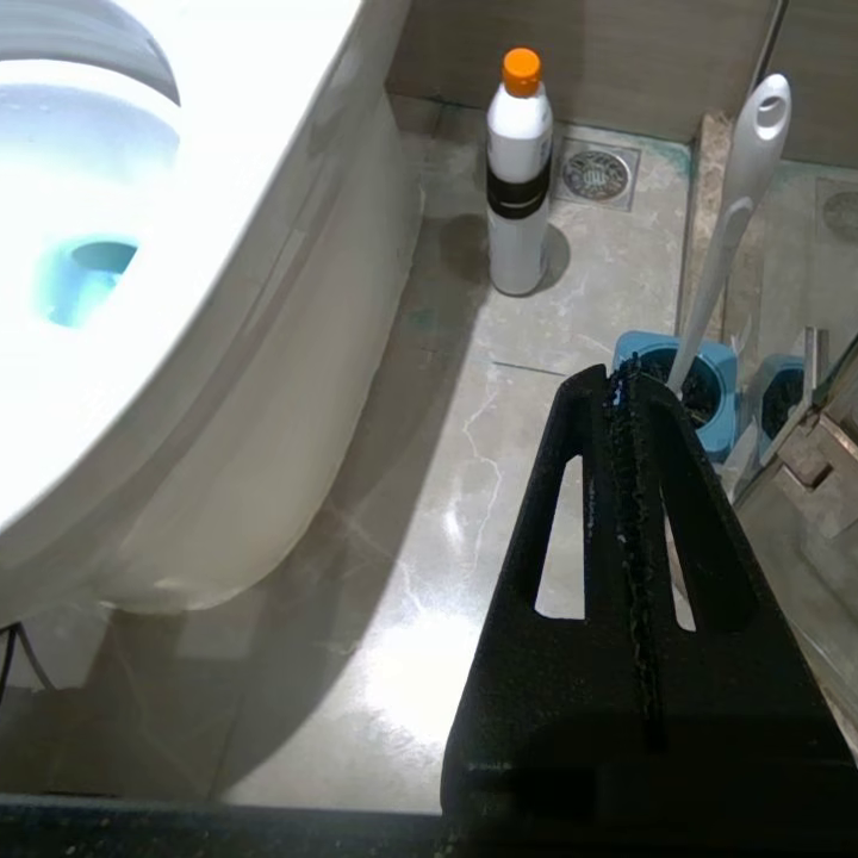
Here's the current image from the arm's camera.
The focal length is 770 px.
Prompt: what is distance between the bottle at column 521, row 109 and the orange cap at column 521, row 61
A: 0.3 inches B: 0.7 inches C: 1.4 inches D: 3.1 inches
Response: C

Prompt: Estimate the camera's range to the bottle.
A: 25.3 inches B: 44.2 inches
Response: A

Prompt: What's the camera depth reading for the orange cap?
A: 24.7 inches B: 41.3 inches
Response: A

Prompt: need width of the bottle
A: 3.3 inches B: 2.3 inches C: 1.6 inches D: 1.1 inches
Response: B

